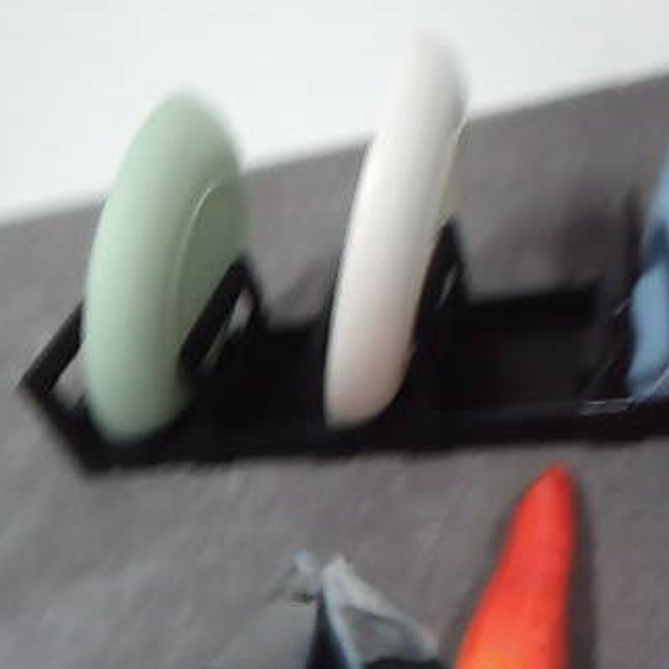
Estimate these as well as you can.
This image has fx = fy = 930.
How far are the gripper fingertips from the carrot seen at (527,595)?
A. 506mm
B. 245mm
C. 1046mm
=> B
